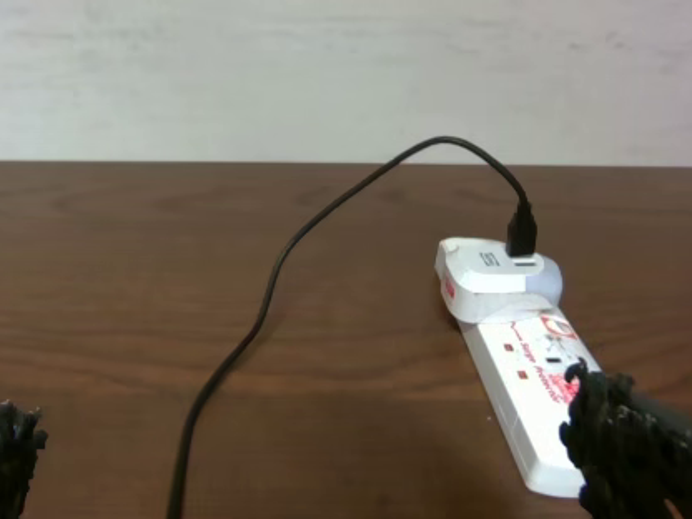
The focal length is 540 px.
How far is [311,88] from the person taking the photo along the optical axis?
566mm

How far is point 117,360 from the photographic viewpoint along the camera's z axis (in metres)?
0.33

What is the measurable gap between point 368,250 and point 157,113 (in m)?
0.29

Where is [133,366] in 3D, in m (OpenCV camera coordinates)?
(-0.134, 0.068, 0.329)

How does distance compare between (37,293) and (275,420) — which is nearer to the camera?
(275,420)

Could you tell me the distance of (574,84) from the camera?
59.0 centimetres

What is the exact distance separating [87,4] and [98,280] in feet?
0.96

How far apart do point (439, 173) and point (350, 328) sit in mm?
287

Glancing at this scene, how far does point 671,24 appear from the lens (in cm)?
56.7

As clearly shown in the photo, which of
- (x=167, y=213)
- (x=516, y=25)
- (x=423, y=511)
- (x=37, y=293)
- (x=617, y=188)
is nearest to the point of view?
(x=423, y=511)

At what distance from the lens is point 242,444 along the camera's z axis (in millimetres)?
289

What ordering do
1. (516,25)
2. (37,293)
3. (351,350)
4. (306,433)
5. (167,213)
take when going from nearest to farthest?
(306,433) → (351,350) → (37,293) → (167,213) → (516,25)

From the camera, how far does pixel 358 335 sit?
1.219 ft

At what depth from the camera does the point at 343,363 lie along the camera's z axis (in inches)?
13.72

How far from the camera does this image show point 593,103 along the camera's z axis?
1.982ft

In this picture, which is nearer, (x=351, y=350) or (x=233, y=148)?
(x=351, y=350)

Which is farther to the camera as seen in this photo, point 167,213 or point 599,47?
point 599,47

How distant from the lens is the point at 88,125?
563 mm

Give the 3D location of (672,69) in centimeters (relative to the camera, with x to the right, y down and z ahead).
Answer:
(33.4, -19.7, 59.1)

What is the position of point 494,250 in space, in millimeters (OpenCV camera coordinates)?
(94, -6, 359)

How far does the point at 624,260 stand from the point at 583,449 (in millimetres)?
424

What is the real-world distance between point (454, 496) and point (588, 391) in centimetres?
20.5

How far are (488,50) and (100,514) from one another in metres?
0.53
